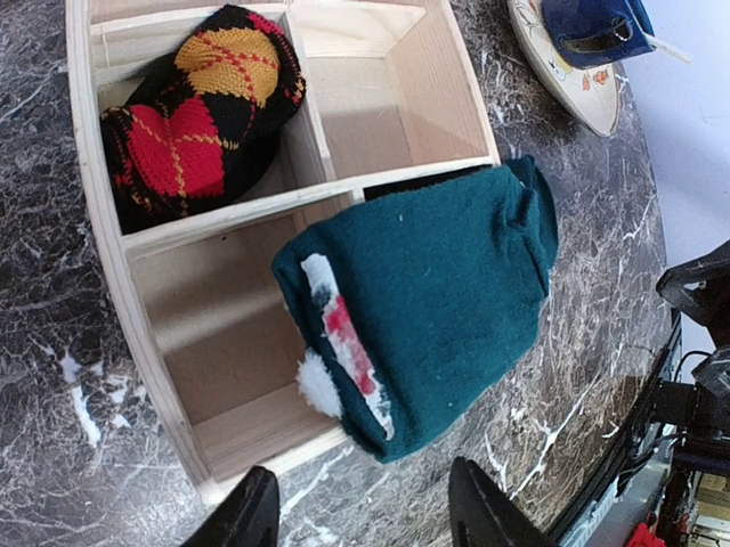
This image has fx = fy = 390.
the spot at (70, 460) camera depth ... 117 millimetres
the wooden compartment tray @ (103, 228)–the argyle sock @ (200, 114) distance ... 46 millimetres
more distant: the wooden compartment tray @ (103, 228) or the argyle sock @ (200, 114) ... the argyle sock
